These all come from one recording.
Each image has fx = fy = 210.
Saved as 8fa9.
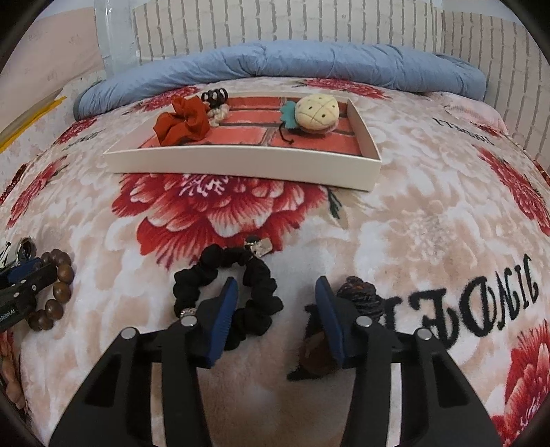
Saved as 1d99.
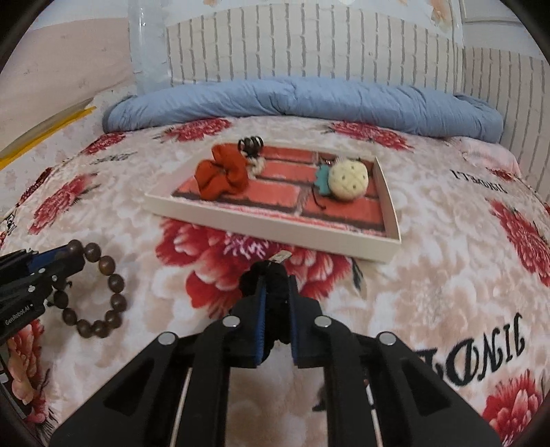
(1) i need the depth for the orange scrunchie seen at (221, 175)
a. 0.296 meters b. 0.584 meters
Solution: a. 0.296 meters
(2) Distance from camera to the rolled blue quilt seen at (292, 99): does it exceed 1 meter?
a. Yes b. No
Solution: b. No
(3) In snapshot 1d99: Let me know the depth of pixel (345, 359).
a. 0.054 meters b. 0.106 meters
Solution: a. 0.054 meters
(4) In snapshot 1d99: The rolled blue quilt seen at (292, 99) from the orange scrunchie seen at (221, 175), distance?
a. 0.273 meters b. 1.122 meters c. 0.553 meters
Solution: c. 0.553 meters
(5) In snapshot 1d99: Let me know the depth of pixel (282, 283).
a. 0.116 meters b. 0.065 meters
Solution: a. 0.116 meters
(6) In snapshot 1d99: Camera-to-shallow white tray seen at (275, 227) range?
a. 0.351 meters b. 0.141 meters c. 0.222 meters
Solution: c. 0.222 meters
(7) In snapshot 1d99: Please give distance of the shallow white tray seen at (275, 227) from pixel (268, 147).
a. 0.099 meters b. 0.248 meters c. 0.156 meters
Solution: b. 0.248 meters
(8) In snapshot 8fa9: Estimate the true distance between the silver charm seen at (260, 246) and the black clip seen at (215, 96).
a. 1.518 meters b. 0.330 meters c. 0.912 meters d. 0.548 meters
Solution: b. 0.330 meters
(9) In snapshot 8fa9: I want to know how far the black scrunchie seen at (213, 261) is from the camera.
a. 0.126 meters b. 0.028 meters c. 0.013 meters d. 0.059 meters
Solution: a. 0.126 meters
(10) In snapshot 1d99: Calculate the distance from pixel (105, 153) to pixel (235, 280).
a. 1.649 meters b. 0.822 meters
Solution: b. 0.822 meters
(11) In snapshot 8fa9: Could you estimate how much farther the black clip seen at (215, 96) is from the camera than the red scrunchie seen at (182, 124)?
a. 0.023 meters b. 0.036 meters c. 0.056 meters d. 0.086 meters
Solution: d. 0.086 meters
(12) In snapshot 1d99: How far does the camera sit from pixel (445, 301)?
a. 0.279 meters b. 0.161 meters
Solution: b. 0.161 meters
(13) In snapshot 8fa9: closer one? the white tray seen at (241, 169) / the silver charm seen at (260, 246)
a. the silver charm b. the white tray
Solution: a. the silver charm
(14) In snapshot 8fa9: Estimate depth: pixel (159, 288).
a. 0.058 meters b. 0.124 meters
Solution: b. 0.124 meters
